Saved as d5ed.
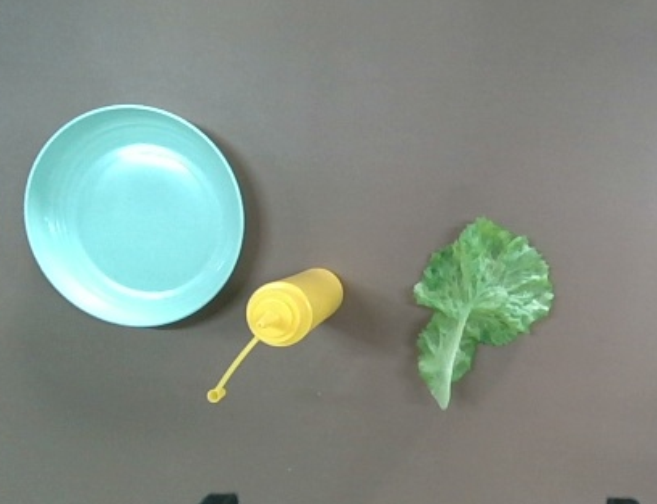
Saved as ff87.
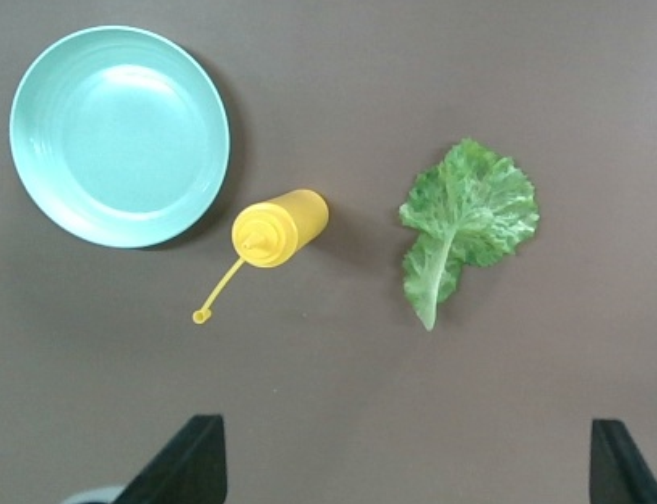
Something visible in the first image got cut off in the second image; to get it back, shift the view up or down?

up

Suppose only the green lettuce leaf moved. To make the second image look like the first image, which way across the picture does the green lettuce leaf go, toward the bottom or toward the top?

toward the bottom

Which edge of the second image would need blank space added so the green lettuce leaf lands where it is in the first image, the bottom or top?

top

